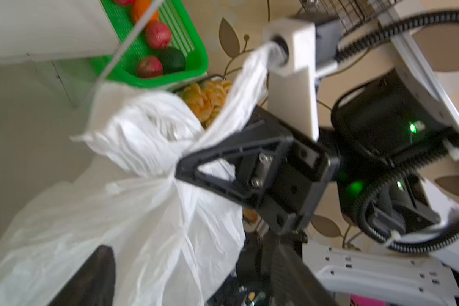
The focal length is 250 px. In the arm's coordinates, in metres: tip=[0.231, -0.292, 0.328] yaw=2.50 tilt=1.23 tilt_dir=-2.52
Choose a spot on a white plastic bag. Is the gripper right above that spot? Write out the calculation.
White plastic bag: at (171, 230)
Where the gripper would land: (53, 293)
Gap right in the image ≈ 0.041 m
Gap up in the image ≈ 0.031 m
Image right, in the arm's axes = (cos(yaw), sin(yaw)) = (cos(2.50), sin(2.50)) = (-0.801, 0.598)
Image up, in the arm's axes = (-sin(yaw), cos(yaw)) = (-0.598, -0.801)
Move = gap right × image right + gap up × image up = 0.041 × (-0.801, 0.598) + 0.031 × (-0.598, -0.801) = (-0.051, 0.000) m
New position = tip + move = (0.231, -0.292) + (-0.051, 0.000) = (0.180, -0.292) m
Distance to move = √((-0.051)² + 0.000²) = 0.051 m
Lined up (within 0.02 m)? 0.051 ≥ 0.02, so no
